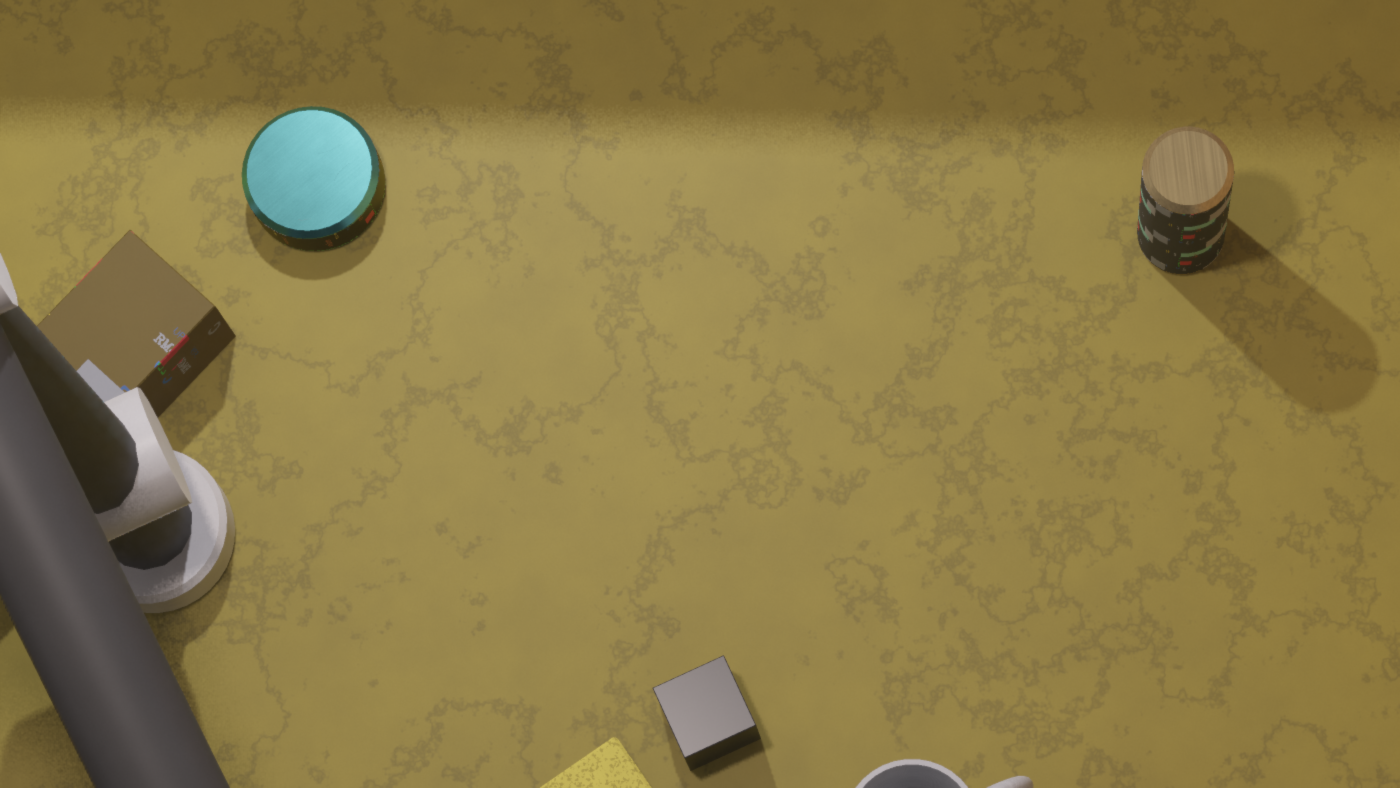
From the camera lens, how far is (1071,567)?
8.378 feet

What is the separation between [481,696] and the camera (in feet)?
8.403

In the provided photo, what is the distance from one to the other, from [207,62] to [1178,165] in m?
0.624

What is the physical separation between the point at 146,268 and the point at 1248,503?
2.217ft

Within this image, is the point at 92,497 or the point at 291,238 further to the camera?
the point at 291,238

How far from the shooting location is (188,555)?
256.1 cm

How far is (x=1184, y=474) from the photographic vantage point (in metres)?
2.563

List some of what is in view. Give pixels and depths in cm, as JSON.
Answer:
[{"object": "can", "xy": [1184, 199], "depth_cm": 246.6}]

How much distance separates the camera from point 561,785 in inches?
99.16

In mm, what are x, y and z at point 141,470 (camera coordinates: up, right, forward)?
(-43, -315, 2410)

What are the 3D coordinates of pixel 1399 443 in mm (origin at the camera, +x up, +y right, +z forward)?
(-30, 418, 2558)

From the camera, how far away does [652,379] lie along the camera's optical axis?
2.603 metres

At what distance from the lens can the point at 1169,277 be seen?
259.4cm

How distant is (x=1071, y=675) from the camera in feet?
8.325

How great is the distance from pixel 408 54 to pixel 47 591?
2.490 feet

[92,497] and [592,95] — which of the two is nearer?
[92,497]

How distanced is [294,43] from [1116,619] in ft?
2.058
